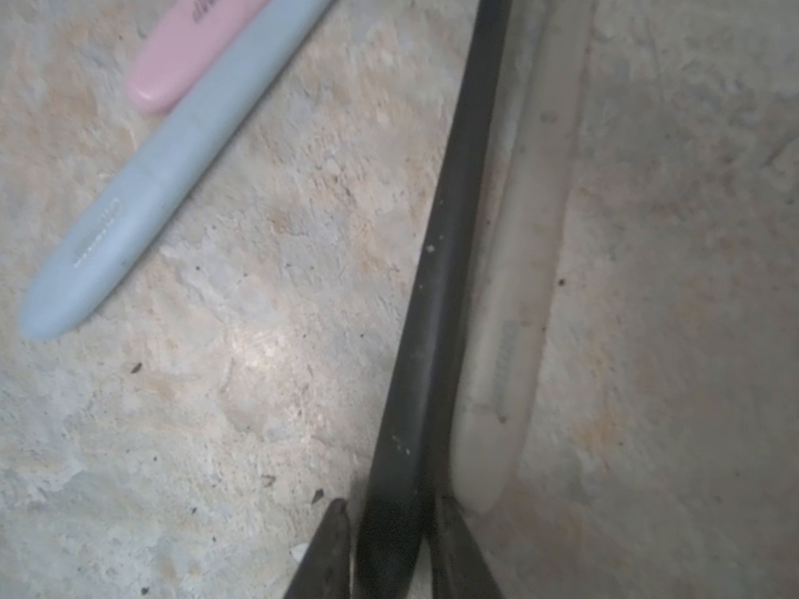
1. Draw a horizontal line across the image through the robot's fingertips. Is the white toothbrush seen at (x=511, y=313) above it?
Yes.
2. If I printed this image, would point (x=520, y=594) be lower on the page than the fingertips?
Yes.
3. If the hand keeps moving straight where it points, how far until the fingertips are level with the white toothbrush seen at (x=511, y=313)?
Around 1.8 centimetres forward.
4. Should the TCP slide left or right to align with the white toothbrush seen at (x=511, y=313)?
Easy: right.
